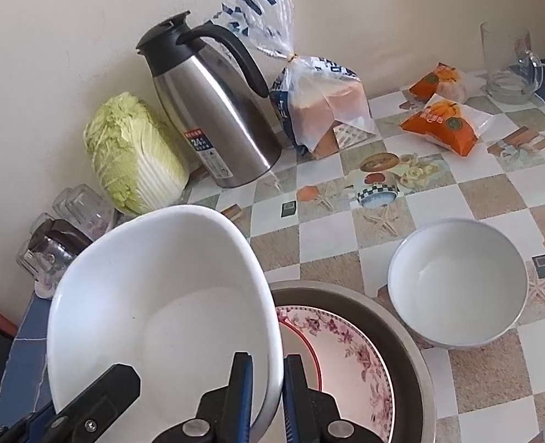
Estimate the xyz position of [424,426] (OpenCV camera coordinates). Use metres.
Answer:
(0.096, 0.121, 0.163)

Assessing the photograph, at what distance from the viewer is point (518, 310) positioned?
18.8 cm

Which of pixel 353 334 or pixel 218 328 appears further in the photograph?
pixel 353 334

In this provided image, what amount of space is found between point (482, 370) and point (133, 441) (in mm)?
257

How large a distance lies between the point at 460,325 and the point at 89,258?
0.268m

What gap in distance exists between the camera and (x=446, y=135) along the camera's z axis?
1.238 feet

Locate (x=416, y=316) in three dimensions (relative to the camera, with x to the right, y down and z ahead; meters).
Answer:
(0.117, 0.073, 0.246)

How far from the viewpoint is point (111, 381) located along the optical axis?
12.3 cm

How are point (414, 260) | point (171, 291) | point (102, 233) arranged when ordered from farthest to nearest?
1. point (102, 233)
2. point (414, 260)
3. point (171, 291)

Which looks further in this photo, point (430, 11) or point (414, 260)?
point (430, 11)

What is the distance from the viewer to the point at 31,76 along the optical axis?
51.9cm

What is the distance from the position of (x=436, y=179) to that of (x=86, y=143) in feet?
1.680

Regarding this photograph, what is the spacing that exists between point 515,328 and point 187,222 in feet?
0.893

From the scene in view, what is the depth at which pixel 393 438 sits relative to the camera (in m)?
0.170

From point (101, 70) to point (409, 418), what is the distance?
0.683 m

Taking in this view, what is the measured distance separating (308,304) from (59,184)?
73.6 centimetres

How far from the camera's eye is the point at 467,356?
0.757 ft

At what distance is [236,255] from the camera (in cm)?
12.8

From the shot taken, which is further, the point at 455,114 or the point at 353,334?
the point at 455,114

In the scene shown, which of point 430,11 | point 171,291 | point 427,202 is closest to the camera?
point 171,291

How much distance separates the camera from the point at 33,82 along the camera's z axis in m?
0.529

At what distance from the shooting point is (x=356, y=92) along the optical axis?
42.2cm

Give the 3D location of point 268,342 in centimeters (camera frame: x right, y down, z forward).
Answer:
(-0.1, 3.9, 10.5)
